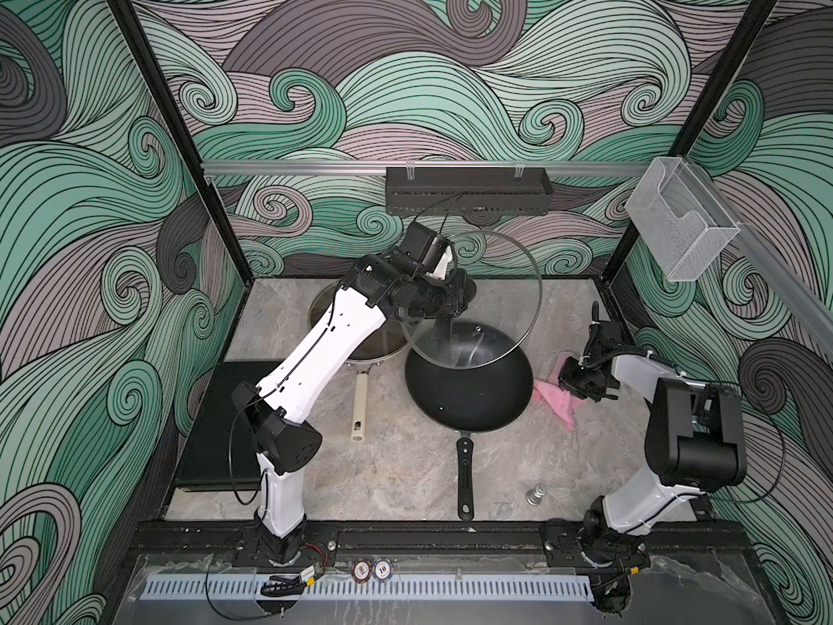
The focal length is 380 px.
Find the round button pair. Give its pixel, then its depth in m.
(362, 567), 0.722 m
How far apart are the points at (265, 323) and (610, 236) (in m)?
1.075
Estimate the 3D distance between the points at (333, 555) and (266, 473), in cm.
31.8
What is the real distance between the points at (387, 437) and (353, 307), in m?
0.506
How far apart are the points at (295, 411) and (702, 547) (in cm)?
85.8
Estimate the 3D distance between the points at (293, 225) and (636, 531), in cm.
107.5
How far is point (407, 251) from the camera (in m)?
0.552
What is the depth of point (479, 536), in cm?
76.8
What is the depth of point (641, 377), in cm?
59.6
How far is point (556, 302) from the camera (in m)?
1.173
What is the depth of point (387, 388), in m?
0.982
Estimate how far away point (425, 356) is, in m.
0.775
